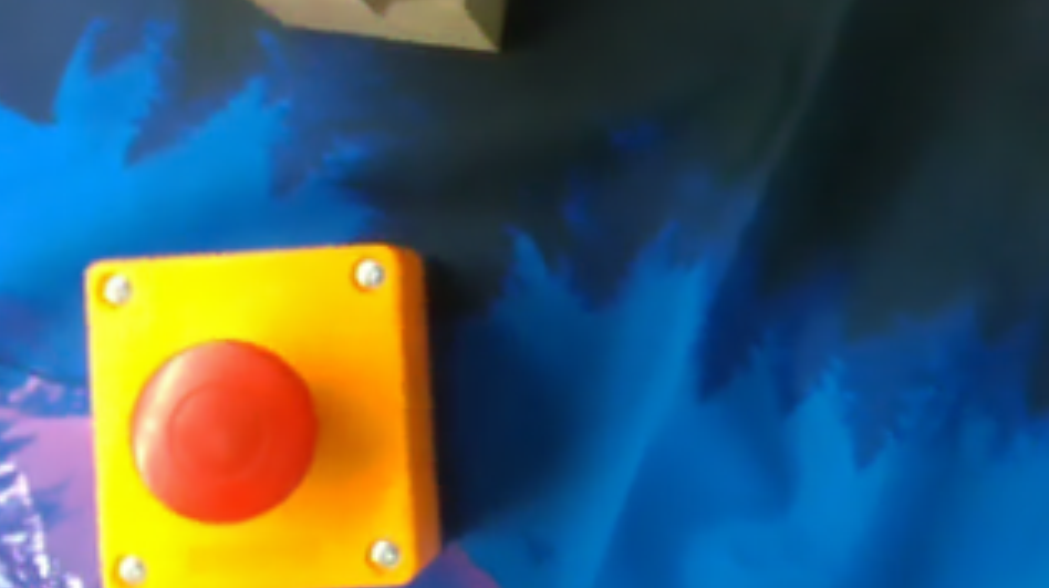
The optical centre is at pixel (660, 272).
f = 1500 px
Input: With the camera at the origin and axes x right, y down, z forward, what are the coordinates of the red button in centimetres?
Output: (-9.3, 3.2, 32.3)
